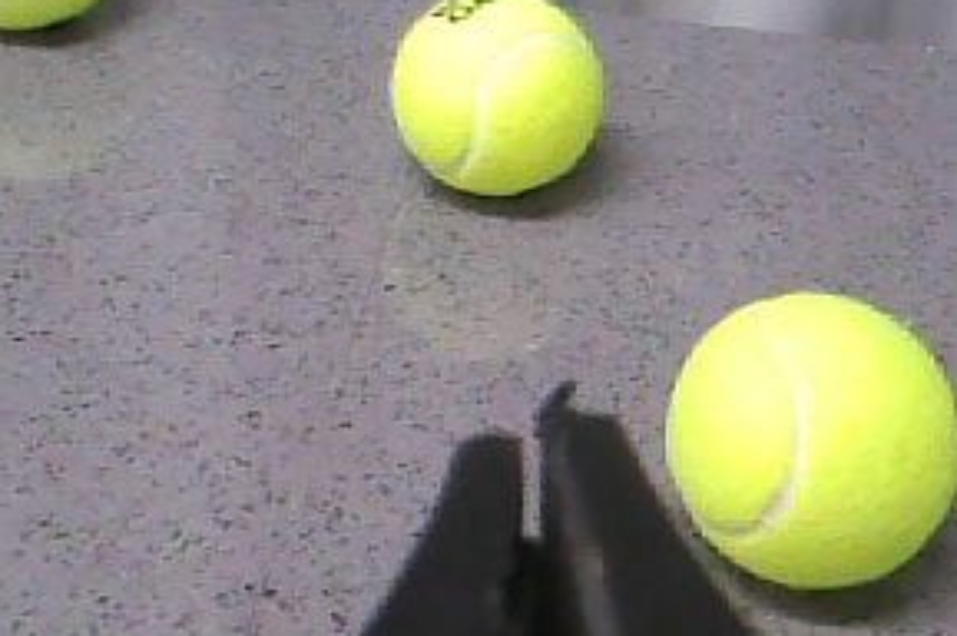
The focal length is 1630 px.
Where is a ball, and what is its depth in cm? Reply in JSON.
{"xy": [812, 435], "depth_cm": 35.3}
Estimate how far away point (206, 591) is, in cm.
36.9
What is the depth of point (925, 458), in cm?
35.9
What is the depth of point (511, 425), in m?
0.429
